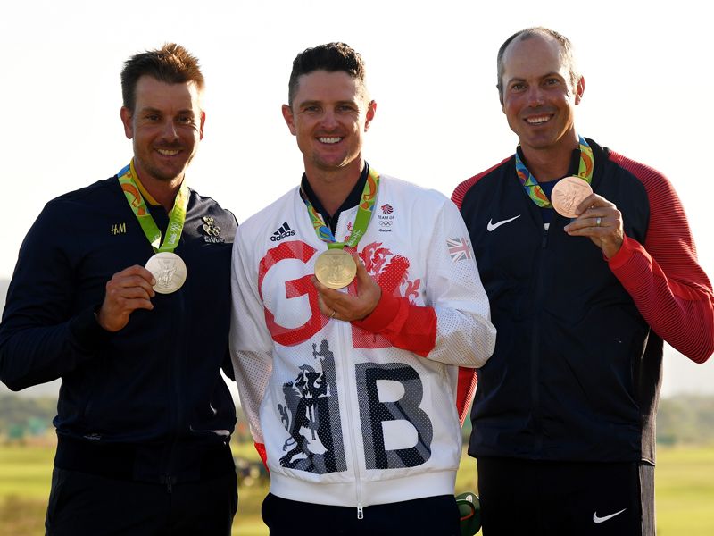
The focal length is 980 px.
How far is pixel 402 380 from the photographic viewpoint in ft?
14.1

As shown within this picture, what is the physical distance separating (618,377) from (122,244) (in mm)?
2464

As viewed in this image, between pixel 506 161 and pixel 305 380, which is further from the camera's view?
pixel 506 161

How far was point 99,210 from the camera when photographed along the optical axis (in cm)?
477

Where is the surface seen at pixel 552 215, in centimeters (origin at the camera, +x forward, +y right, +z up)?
(482, 97, 26)

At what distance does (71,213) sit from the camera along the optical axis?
4719 millimetres

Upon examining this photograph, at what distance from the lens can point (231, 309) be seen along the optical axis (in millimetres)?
4863

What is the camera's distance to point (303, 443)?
4.29 metres

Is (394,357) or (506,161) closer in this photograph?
(394,357)

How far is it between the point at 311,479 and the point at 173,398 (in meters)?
0.82

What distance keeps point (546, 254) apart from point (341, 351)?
1.19 m

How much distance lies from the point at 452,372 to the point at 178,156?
173cm

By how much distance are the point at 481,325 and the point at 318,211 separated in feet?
3.09

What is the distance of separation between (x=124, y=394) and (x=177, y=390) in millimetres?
244

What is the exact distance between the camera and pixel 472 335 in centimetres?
424

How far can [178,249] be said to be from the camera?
4812 millimetres

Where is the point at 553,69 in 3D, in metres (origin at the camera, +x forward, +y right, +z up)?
(4.93, 0.99, 1.00)

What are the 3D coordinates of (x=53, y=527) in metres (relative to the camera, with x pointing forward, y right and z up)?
(4.68, -1.45, -1.24)

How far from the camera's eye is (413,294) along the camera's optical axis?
4.38m

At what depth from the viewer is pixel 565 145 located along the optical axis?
4969mm
